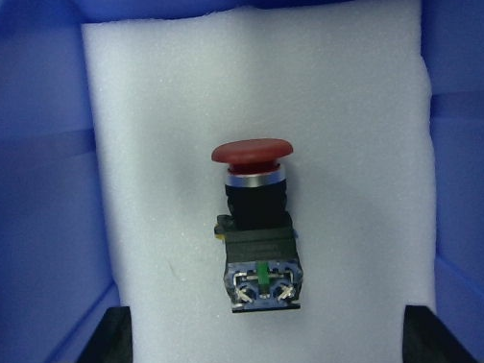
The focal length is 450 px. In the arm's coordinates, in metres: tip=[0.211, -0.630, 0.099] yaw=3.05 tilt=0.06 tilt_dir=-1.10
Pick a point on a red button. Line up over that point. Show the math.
Red button: pixel (252, 156)
Where the gripper would land: (268, 273)
Gap right in the image ≈ -0.006 m
Gap up in the image ≈ 0.055 m
Image right, in the arm's axes = (cos(yaw), sin(yaw)) = (cos(3.05), sin(3.05)) = (-0.996, 0.091)
Image up, in the arm's axes = (-sin(yaw), cos(yaw)) = (-0.091, -0.996)
Move = gap right × image right + gap up × image up = -0.006 × (-0.996, 0.091) + 0.055 × (-0.091, -0.996) = (0.001, -0.055) m
Goal = tip + move = (0.211, -0.630) + (0.001, -0.055) = (0.212, -0.685) m
Distance to move = √(0.001² + (-0.055)²) = 0.055 m
Lined up before the move (within 0.02 m)? 0.055 ≥ 0.02, so no
